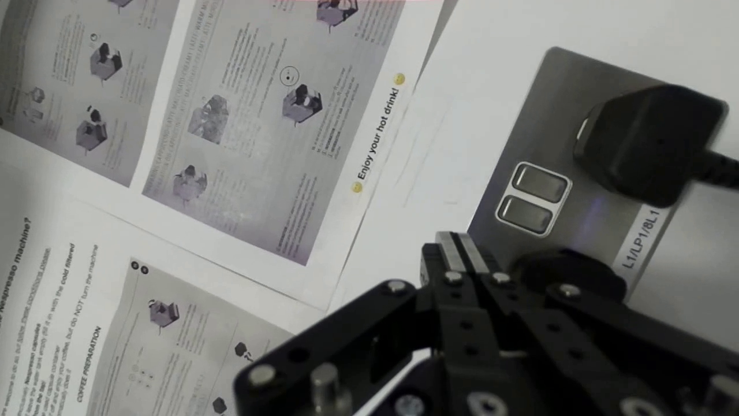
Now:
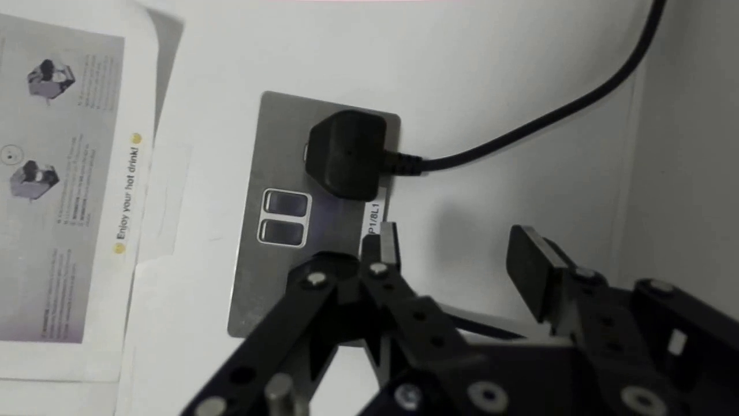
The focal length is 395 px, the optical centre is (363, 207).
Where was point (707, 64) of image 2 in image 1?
out of view
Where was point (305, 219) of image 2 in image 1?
[556, 207]
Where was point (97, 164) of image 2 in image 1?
[358, 100]
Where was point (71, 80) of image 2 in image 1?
[355, 9]
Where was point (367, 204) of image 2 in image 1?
[643, 209]
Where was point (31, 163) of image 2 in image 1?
[303, 87]
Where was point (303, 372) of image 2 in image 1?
on the gripper
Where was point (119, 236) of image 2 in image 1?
[360, 175]
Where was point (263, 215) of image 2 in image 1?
[509, 190]
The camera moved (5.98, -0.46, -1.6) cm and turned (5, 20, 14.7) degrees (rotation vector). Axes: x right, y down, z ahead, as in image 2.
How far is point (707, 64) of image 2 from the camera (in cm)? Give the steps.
In image 1: out of view, so can't triangulate
Estimated depth ≈ 24.2 cm
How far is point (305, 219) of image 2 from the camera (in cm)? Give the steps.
In image 1: (556, 207)
Lens distortion: small
Corrected for the turn = (556, 207) rotated by (-5, -20, -14.7) degrees = (405, 212)
Disparity in x = 405 − 305 = 100 px
Pixels from centre = 405 − 363 = 42 px
Depth = (focal length × move right − pixels from centre × move ahead) ÷ disparity = (395 × 5.98 − 42 × (-1.6)) ÷ 100 = (2362.1 − (-67.2)) ÷ 100 = 2429.3 ÷ 100 = 24.3 cm
